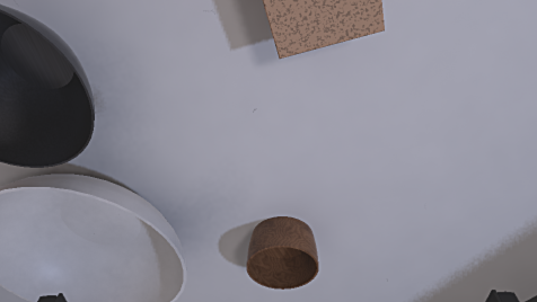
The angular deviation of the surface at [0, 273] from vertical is 15°.
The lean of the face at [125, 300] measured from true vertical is 25°.
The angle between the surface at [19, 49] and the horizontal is 0°.
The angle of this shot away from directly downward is 37°.
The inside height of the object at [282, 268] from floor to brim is 3.8 centimeters.
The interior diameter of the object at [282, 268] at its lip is 6.9 centimeters.
